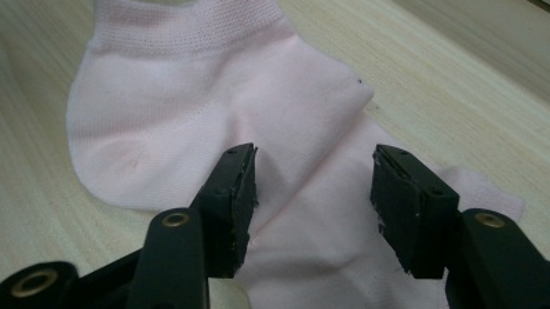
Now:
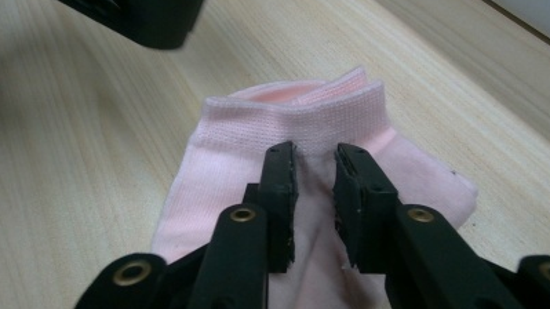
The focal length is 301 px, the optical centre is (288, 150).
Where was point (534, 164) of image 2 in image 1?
[426, 51]
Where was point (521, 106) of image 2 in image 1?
[415, 4]
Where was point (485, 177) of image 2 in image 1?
[386, 67]
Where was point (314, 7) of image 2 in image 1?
out of view
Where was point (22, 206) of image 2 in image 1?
out of view
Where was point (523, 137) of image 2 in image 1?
[417, 29]
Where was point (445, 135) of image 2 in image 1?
[349, 37]
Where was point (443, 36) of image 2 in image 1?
out of view
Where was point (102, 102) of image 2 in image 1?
[10, 50]
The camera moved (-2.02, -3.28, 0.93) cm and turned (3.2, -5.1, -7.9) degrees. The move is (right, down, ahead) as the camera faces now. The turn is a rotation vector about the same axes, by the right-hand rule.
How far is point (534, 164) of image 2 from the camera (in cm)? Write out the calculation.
In image 1: (426, 51)
Lens distortion: small
Corrected for the turn = (426, 51) rotated by (-3.2, 5.1, 7.9) degrees = (469, 87)
Disparity in y = 87 - 164 = -77 px
Pixels from centre = 87 - 150 = -63 px
Depth = (focal length * move down - pixels from centre * move ahead) / disparity = (301 * (-3.28) - (-63) * 0.93) / (-77) = (-987.28 - (-58.59)) / (-77) = -928.69 / (-77) = 12.1 cm
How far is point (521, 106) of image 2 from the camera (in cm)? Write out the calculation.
In image 1: (415, 4)
Lens distortion: small
Corrected for the turn = (415, 4) rotated by (-3.2, 5.1, 7.9) degrees = (463, 39)
Disparity in y = 39 - 106 = -67 px
Pixels from centre = 39 - 150 = -111 px
Depth = (focal length * move down - pixels from centre * move ahead) / disparity = (301 * (-3.28) - (-111) * 0.93) / (-67) = (-987.28 - (-103.23)) / (-67) = -884.05 / (-67) = 13.2 cm
